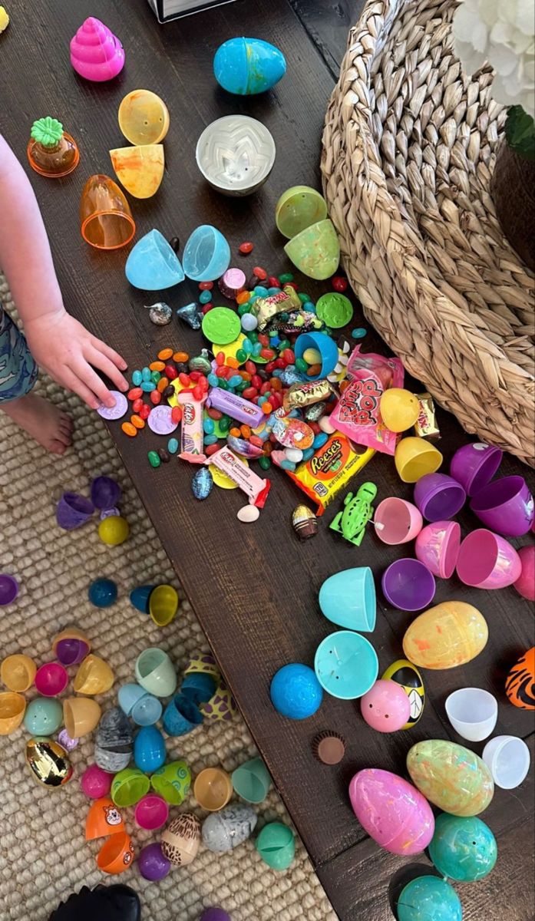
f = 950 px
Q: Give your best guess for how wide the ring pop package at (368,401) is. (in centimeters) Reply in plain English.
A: Just about 6.2 cm.
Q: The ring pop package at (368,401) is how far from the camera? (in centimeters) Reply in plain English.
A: Maybe 93.3 cm.
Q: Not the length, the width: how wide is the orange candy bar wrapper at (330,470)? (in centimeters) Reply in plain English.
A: Best guess: 4.5 cm.
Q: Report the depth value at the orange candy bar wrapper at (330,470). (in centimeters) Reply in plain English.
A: Roughly 93.2 cm from the viewpoint.
